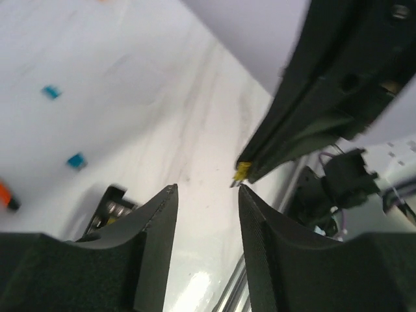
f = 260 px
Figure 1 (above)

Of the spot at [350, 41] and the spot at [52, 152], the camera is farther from the spot at [52, 152].
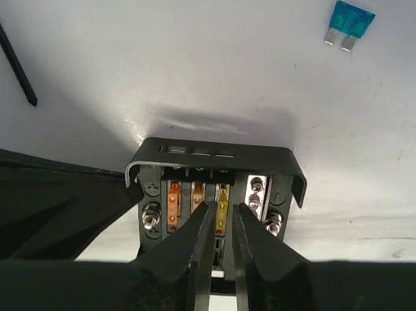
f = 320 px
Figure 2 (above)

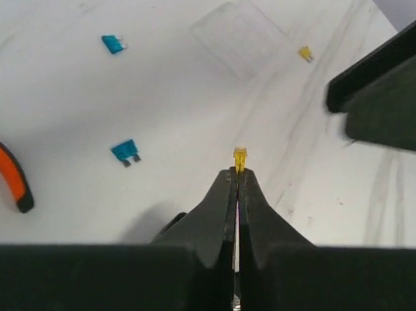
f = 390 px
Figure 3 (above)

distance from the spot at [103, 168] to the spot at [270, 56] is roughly 9.4 inches
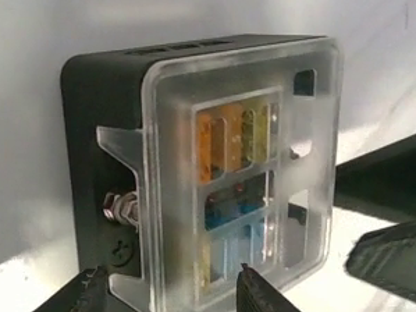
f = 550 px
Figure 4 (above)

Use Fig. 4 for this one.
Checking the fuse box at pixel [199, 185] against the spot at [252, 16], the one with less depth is the fuse box at pixel [199, 185].
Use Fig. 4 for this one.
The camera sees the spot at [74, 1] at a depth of 5.9 inches.
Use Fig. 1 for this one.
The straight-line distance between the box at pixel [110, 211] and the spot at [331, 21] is 10.2 inches.
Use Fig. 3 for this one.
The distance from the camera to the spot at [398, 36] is 5.9 inches.
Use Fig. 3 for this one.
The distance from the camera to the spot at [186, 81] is 14.5 inches.
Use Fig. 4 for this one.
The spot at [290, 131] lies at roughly 6.7 inches from the camera.
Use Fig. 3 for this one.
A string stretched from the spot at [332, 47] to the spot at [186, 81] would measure 9.5 inches.
